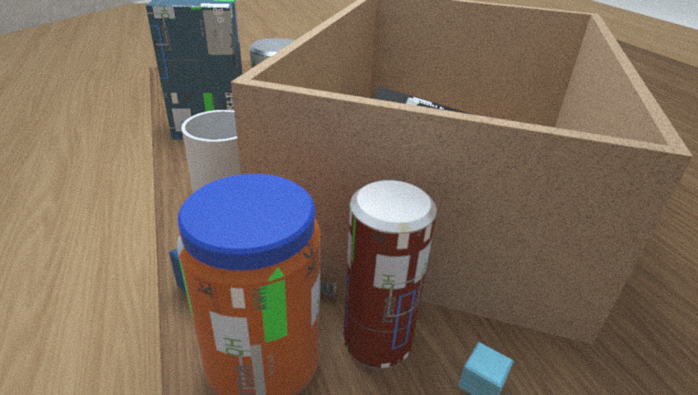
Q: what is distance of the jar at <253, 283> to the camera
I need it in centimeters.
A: That's 23.7 centimetres.
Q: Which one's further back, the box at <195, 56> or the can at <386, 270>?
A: The box, it's more distant.
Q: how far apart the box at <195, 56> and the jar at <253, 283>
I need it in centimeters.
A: My estimate is 40.8 centimetres.
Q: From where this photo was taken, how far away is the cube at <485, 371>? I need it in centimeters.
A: 30.7 centimetres.
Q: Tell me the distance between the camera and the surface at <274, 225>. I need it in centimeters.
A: The surface at <274, 225> sits about 24.6 centimetres away.
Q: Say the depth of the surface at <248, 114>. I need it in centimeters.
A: Depth: 34.4 centimetres.
